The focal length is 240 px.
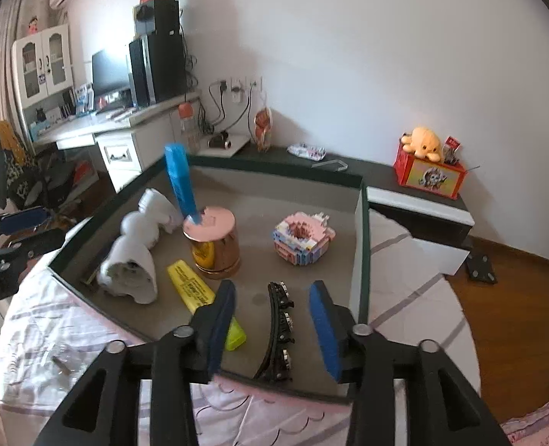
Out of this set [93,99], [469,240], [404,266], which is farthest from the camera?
[93,99]

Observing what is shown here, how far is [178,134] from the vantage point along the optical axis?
1.05 m

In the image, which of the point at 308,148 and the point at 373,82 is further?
the point at 308,148

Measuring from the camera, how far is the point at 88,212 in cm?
144.7

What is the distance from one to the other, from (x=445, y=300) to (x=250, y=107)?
120.7 centimetres

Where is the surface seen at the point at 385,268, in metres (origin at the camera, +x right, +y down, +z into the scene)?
(0.113, 0.046, 0.219)

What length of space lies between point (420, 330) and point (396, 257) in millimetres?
87

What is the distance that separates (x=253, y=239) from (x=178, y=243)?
0.09m

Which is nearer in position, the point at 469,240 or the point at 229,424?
the point at 229,424

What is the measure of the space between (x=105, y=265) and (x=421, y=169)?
1.09 m

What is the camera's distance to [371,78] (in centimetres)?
87.3

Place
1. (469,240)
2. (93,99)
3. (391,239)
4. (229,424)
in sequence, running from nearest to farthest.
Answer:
(229,424) → (391,239) → (469,240) → (93,99)

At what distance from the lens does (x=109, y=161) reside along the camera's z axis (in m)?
0.91

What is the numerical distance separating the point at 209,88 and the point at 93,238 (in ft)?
3.89

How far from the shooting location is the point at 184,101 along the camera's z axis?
3.429 feet

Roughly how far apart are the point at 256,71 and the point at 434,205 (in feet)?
3.41

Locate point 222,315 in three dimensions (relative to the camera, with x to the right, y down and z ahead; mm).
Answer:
(-20, 35, 84)

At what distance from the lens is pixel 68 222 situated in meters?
1.35

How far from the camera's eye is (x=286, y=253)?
21.8 centimetres

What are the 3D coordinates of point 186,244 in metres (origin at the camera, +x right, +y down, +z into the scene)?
(-0.096, 0.023, 0.245)

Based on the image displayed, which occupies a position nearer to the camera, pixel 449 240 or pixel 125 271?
pixel 125 271

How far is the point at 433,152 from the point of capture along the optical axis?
80.9 cm

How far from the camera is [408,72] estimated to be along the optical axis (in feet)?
2.59
